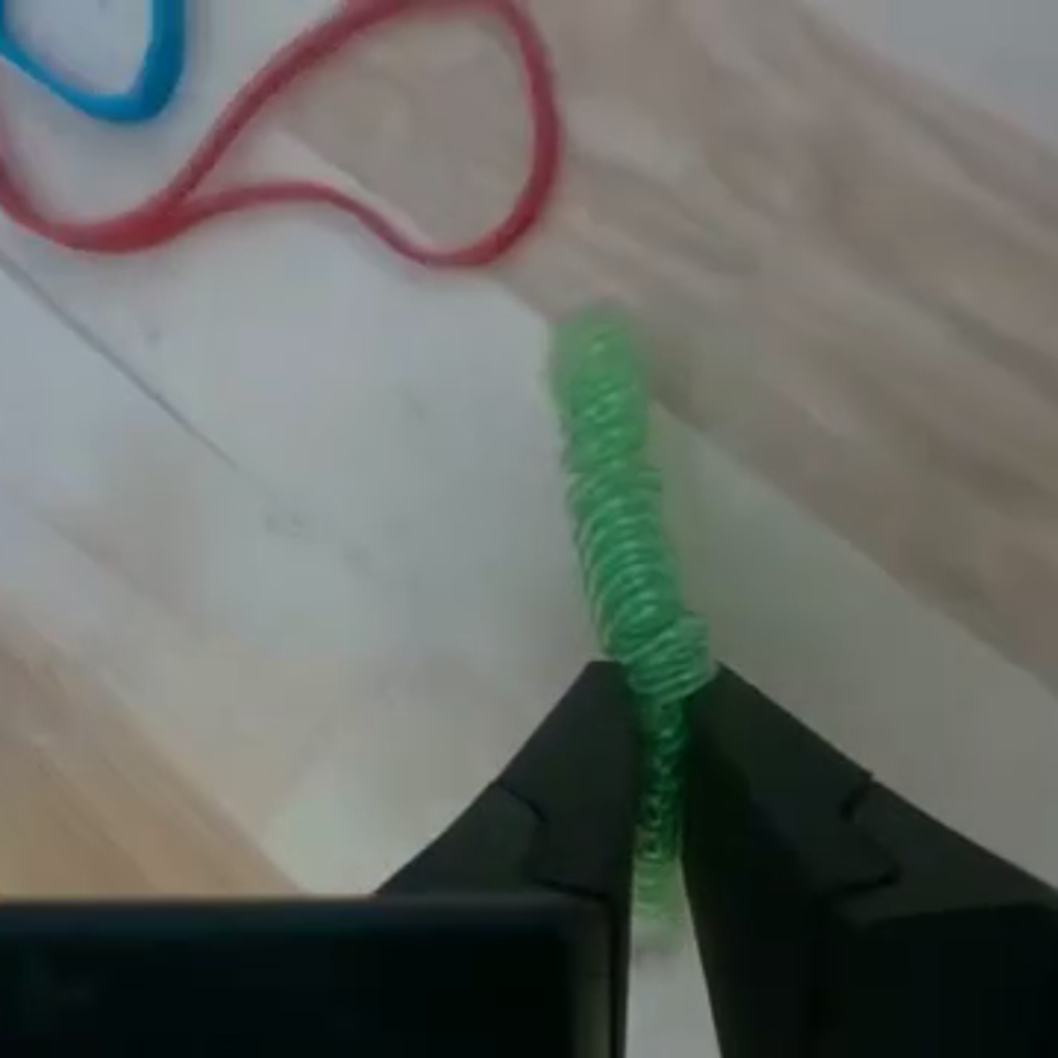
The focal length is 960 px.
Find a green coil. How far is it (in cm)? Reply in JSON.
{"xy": [648, 630], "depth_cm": 10.8}
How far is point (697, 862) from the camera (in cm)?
8.8
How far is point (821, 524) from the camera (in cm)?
11.4
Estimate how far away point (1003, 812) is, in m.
0.109
